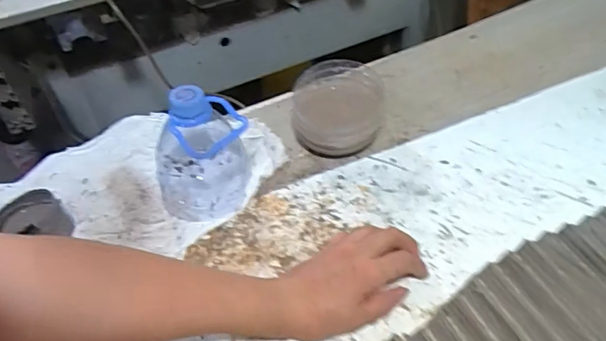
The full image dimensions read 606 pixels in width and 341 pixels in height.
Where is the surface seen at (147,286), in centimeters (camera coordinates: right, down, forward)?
(-10.1, 7.6, 33.1)

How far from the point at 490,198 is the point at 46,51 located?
1.322 meters

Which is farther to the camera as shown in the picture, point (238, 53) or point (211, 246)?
point (238, 53)

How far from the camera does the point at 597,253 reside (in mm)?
413

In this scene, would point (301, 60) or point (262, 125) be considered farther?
point (301, 60)

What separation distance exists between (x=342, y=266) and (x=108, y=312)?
0.618ft

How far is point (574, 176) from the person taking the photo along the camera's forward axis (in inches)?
20.89

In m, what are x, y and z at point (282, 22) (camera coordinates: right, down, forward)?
(-0.068, -0.485, 1.660)

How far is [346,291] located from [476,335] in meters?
0.103

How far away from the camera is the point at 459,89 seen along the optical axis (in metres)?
0.650

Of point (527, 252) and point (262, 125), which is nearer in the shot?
point (527, 252)

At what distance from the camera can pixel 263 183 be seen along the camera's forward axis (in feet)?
1.842

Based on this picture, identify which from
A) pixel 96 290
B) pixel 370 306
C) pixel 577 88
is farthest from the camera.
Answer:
pixel 577 88

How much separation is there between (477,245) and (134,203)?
1.170 feet

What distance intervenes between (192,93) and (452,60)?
39.1 centimetres

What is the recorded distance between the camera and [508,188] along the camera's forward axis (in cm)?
52.5

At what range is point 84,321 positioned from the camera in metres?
0.301

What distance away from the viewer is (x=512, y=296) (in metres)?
0.395

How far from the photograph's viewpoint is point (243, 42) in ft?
5.456

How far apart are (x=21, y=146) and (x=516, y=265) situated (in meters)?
2.200

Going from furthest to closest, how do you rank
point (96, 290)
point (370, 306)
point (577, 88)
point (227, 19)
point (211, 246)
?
point (227, 19), point (577, 88), point (211, 246), point (370, 306), point (96, 290)

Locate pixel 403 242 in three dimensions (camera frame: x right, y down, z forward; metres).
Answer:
(0.088, 0.063, 0.445)

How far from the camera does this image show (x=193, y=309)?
0.352 meters
